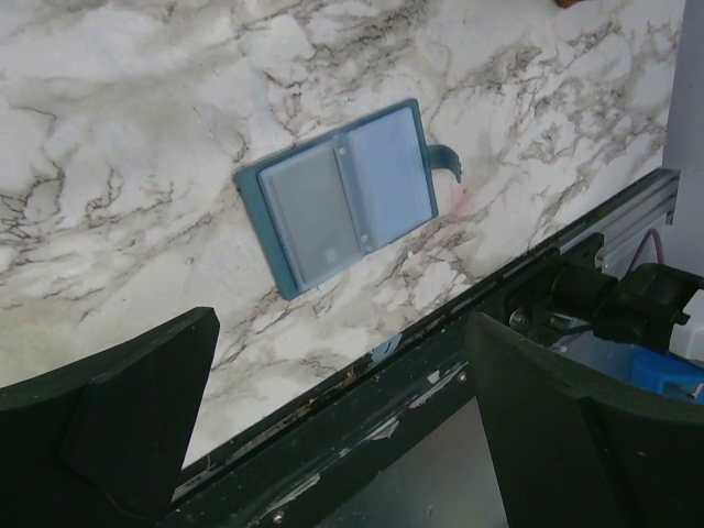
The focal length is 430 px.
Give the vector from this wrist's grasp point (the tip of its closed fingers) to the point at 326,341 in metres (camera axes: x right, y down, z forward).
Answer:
(-0.018, 0.042, 0.216)

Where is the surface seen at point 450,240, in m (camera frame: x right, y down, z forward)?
(0.092, -0.028, 0.416)

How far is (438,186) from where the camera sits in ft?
1.265

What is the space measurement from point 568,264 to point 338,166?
1.212 ft

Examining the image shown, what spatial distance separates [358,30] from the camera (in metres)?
0.296

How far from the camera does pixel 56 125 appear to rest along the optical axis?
218 millimetres

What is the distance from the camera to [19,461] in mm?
64

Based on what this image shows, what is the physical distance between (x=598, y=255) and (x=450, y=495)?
1.248 feet

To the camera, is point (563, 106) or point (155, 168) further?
point (563, 106)

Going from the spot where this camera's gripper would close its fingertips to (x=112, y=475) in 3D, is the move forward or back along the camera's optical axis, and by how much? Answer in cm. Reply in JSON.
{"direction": "back", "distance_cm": 6.1}

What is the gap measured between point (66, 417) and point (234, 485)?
12.86 inches

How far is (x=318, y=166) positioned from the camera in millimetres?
297

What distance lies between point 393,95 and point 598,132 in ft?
1.058

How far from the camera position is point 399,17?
0.312m

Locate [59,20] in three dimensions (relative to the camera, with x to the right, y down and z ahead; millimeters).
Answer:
(-143, -121, 207)

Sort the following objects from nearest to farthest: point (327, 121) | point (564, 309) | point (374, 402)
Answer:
point (327, 121) < point (374, 402) < point (564, 309)

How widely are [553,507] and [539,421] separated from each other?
1.6 centimetres

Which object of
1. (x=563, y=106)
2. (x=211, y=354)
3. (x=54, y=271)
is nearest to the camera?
(x=211, y=354)

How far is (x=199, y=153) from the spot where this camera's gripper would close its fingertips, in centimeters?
16.9

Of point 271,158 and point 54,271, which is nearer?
point 54,271

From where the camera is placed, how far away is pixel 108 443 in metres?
0.086

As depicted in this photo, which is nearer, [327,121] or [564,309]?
[327,121]

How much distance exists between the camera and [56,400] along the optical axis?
0.237 ft

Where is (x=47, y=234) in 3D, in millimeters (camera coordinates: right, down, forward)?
(-165, -19, 229)

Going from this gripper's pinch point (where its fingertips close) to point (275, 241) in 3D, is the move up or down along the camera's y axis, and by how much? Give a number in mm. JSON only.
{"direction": "up", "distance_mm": 38}

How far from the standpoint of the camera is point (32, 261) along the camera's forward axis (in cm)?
22.9

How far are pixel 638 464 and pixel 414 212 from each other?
1.034ft
